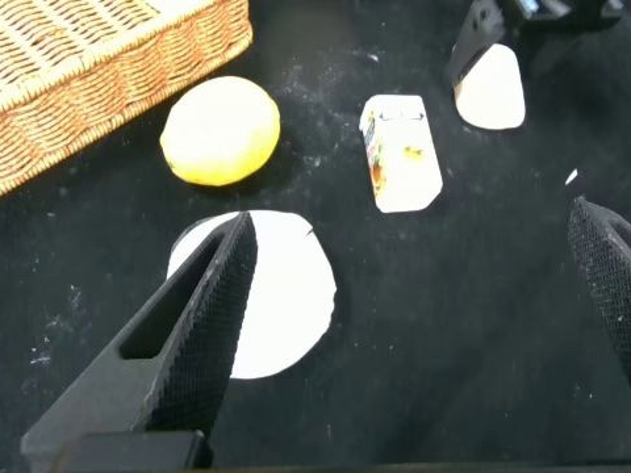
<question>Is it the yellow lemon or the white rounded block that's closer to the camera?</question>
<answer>the yellow lemon</answer>
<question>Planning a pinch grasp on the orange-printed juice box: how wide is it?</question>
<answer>5.1 cm</answer>
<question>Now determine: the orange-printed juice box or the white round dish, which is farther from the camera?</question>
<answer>the orange-printed juice box</answer>
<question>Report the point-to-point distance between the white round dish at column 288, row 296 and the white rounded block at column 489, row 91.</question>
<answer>25.8 cm</answer>
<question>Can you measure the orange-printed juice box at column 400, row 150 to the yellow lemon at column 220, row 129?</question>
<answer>12.2 cm</answer>
